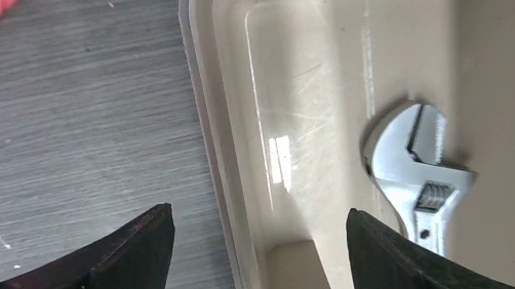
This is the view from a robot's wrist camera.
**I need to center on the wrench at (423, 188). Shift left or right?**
right

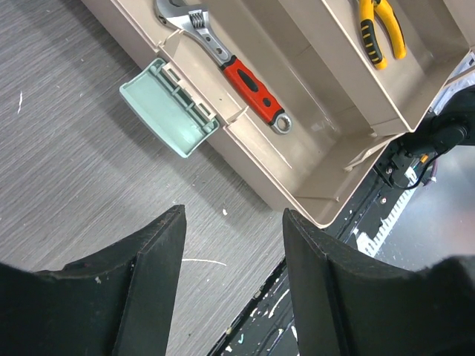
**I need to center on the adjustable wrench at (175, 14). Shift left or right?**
left

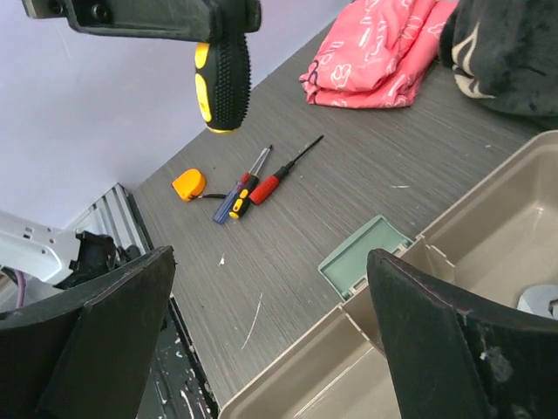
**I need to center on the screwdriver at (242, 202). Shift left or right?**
left

